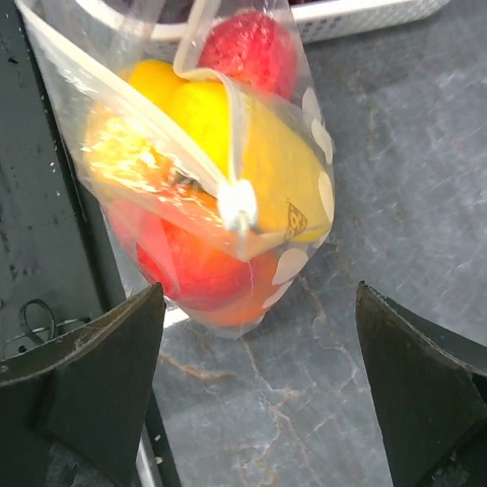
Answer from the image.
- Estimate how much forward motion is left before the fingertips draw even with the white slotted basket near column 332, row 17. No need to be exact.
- 24 cm
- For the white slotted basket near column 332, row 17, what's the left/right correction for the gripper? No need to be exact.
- 5 cm right
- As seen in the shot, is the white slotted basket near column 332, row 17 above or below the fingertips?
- above
